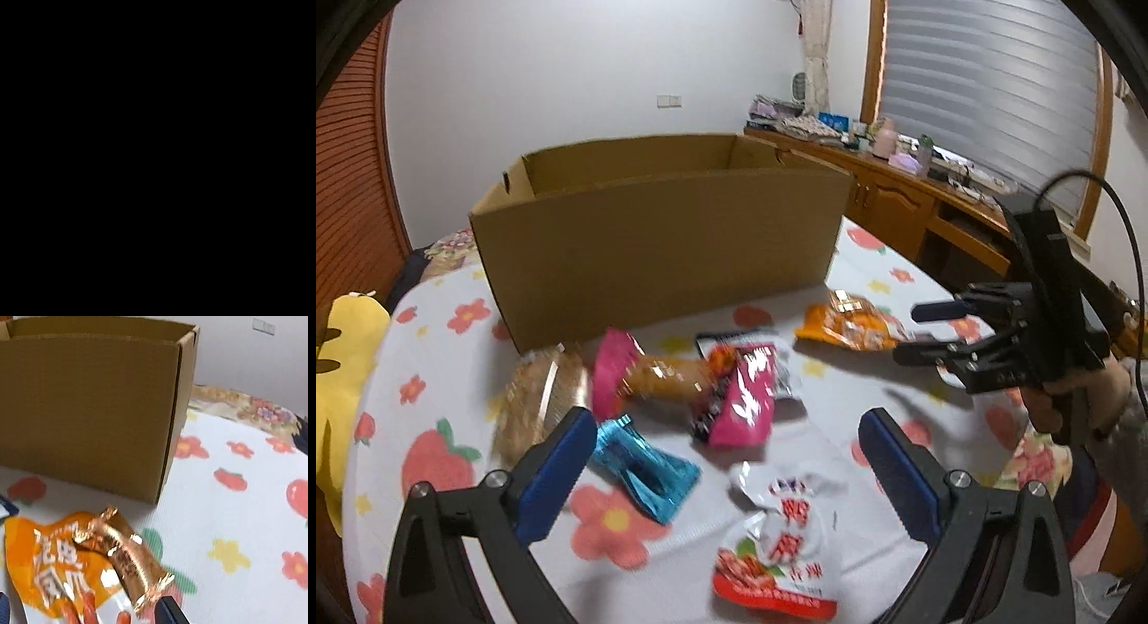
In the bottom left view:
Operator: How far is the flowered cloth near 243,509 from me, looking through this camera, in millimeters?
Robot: 227 mm
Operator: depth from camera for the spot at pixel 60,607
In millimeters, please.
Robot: 115 mm
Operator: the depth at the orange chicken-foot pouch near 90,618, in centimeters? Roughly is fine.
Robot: 12 cm
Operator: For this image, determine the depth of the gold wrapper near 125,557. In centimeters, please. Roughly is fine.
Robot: 15 cm
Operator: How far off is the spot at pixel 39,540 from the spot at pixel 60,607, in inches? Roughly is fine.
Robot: 2 in
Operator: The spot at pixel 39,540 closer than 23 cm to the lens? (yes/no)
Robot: Yes
